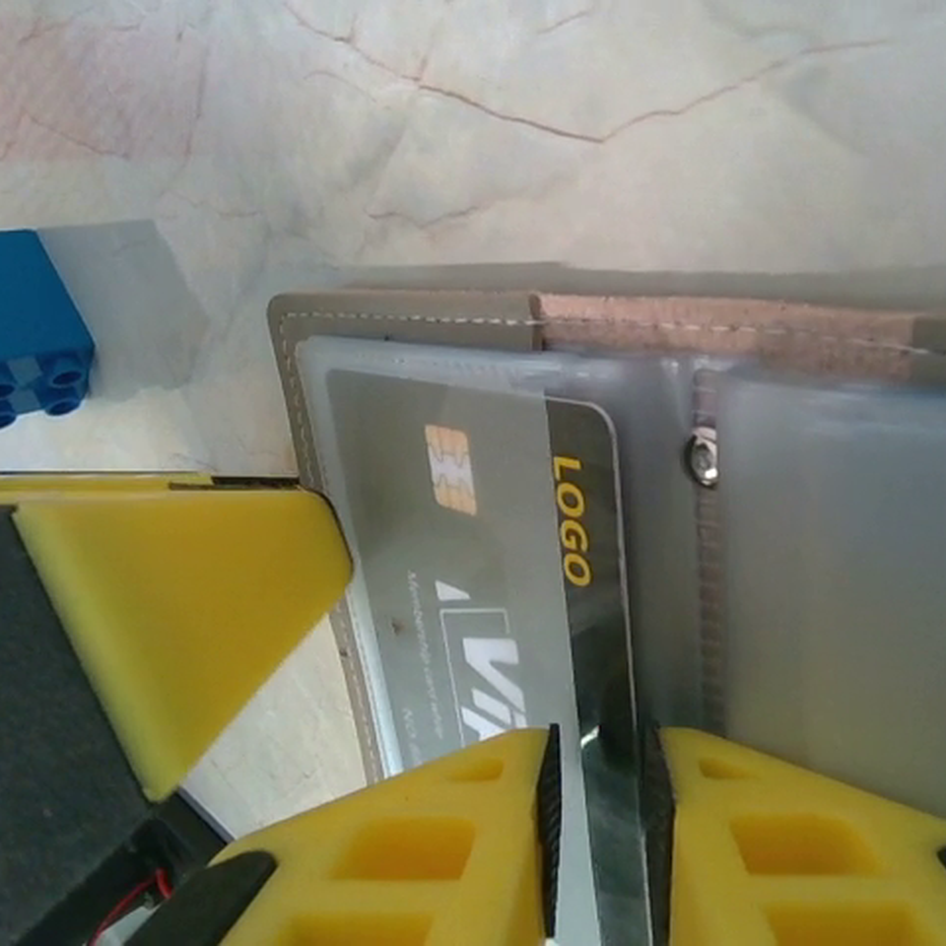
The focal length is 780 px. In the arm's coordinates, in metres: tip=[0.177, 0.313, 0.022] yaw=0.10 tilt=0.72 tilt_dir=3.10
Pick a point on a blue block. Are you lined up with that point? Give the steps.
Blue block: pixel (30, 343)
Spot straight below the gripper: (615, 755)
Error right in the picture: about -0.191 m
Error up in the picture: about 0.029 m
Picture right, in the arm's axes = (cos(yaw), sin(yaw)) = (cos(0.10), sin(0.10)) = (0.995, 0.100)
Picture up, in the arm's axes = (-sin(yaw), cos(yaw)) = (-0.100, 0.995)
Move = error right * picture right + error up * picture up = -0.191 * (0.995, 0.100) + 0.029 * (-0.100, 0.995) = (-0.193, 0.010) m
Target = tip + move = (0.177, 0.313) + (-0.193, 0.010) = (-0.016, 0.323) m
Length of the move = sqrt((-0.193)^2 + 0.010^2) = 0.193 m
Lined up (within 0.02 m)? 0.193 >= 0.02, so no
